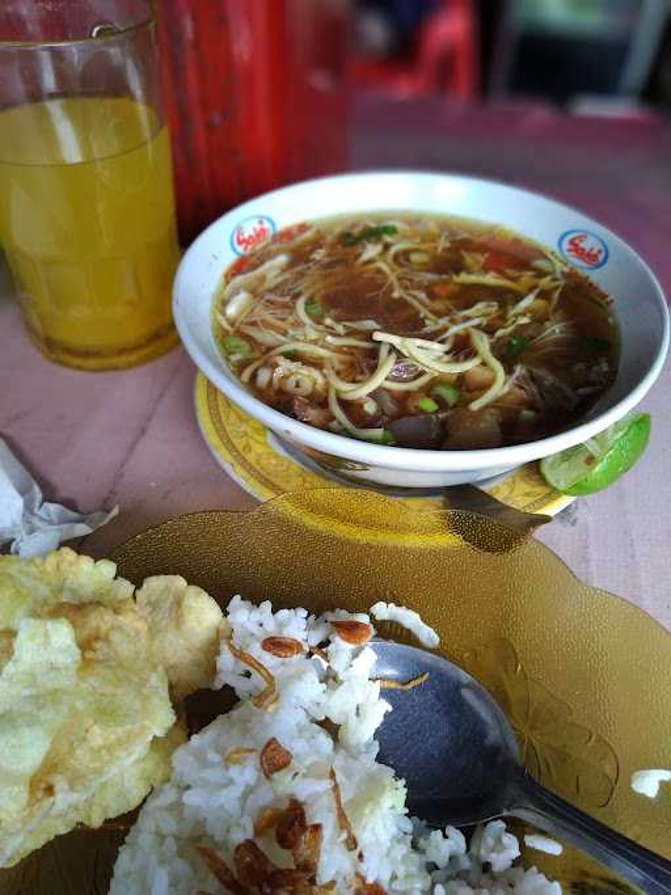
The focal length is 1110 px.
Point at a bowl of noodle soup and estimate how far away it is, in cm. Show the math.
Pixel: (421, 325)
Edges: (173, 302), (665, 345)
Size in pixels = √((665 - 173)² + (345 - 302)²) = 494 px
True size ≈ 17.5 cm
Distance from the camera = focal length × true size / size in pixels = 1110 × 17.5 / 494 = 39.3 cm
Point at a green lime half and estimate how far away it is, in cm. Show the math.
Pixel: (598, 457)
Edges: (549, 484), (649, 427)
Size in pixels = √((649 - 549)² + (484 - 427)²) = 115 px
True size ≈ 3.7 cm
Distance from the camera = focal length × true size / size in pixels = 1110 × 3.7 / 115 = 35.7 cm
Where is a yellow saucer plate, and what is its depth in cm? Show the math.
Pixel: (304, 473)
Edges: (202, 434), (572, 502)
Size in pixels = √((572 - 202)² + (502 - 434)²) = 376 px
True size ≈ 12.4 cm
Distance from the camera = focal length × true size / size in pixels = 1110 × 12.4 / 376 = 36.6 cm
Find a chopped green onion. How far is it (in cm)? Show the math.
Pixel: (367, 233)
Edges: (341, 240), (397, 228)
Size in pixels = √((397 - 341)² + (240 - 228)²) = 57 px
True size ≈ 2.3 cm
Distance from the camera = focal length × true size / size in pixels = 1110 × 2.3 / 57 = 44.8 cm
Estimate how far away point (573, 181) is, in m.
0.59
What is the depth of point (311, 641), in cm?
30.8
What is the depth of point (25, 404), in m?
0.41
